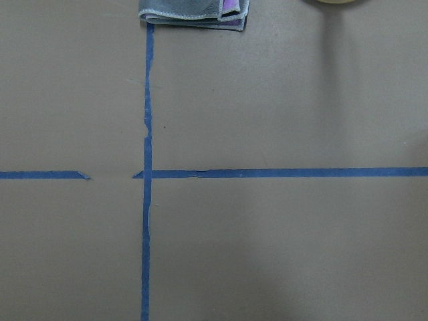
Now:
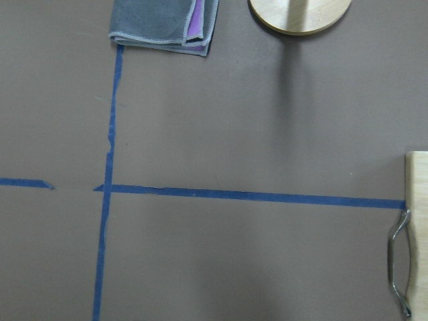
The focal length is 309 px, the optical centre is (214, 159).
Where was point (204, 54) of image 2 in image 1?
[241, 28]
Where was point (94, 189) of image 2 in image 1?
[133, 176]
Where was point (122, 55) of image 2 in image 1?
[153, 34]
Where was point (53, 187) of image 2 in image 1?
[89, 177]
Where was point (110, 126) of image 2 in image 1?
[146, 110]
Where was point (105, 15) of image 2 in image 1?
out of view
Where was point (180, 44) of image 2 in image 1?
[215, 19]
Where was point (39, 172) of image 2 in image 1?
[73, 162]
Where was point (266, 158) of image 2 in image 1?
[314, 132]
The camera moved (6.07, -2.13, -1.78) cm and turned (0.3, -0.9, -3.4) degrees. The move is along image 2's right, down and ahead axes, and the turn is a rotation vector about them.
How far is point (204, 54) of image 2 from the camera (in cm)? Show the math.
Same point in image 1: (241, 28)
Lens distortion: small
Without the rotation = (241, 28) rotated by (-0.3, 0.9, 3.4) degrees = (254, 32)
Shift in x = 254 - 204 = 50 px
Pixels from centre = 254 - 214 = 40 px
Depth = (focal length · move right - pixels from centre · move ahead) / shift = (309 · 6.07 - 40 · (-1.78)) / 50 = (1875.63 - (-71.2)) / 50 = 1946.83 / 50 = 38.9 cm
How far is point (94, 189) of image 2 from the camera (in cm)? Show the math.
Same point in image 1: (133, 176)
Lens distortion: small
Without the rotation = (133, 176) rotated by (-0.3, 0.9, 3.4) degrees = (137, 173)
Shift in x = 137 - 94 = 43 px
Pixels from centre = 137 - 214 = -77 px
Depth = (focal length · move right - pixels from centre · move ahead) / shift = (309 · 6.07 - (-77) · (-1.78)) / 43 = (1875.63 - 137.06) / 43 = 1738.57 / 43 = 40.4 cm
